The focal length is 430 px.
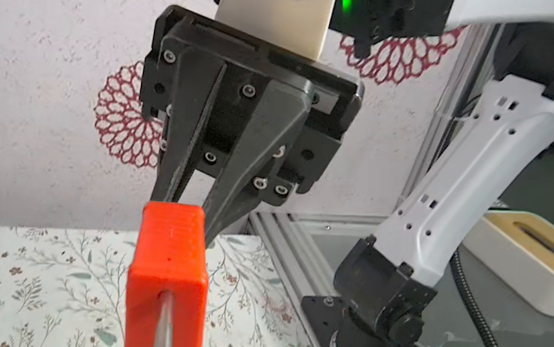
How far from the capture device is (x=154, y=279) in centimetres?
10.2

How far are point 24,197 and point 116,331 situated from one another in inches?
12.51

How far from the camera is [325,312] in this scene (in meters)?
0.624

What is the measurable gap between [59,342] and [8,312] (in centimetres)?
8.1

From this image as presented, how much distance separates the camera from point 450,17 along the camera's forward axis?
33.3cm

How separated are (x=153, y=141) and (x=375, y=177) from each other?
0.414 metres

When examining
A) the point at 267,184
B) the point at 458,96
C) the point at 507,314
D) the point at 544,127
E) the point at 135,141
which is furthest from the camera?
the point at 458,96

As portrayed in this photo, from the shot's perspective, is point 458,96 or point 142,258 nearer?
point 142,258

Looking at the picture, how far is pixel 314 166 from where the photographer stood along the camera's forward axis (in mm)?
239

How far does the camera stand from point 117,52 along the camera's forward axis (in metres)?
0.620

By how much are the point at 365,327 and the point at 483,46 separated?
484mm

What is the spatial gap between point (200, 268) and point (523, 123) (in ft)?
1.415

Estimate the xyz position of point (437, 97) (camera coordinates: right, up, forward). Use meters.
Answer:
(0.250, 0.117, 0.839)

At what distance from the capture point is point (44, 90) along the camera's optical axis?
0.602 m

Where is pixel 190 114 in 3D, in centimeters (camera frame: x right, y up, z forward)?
(-3.7, 2.3, 17.8)

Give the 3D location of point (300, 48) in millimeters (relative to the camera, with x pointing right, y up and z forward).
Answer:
(8, 55, 217)

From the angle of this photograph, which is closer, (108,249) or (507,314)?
(108,249)

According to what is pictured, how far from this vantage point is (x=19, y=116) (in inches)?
23.77

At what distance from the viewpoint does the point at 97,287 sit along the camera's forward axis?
545 mm

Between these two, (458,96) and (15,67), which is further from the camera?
(458,96)

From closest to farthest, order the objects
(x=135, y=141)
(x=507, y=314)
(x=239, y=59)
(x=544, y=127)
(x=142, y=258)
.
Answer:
(x=142, y=258), (x=239, y=59), (x=544, y=127), (x=135, y=141), (x=507, y=314)

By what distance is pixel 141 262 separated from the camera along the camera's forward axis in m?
0.106

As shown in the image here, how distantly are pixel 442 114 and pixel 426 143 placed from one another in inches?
2.02
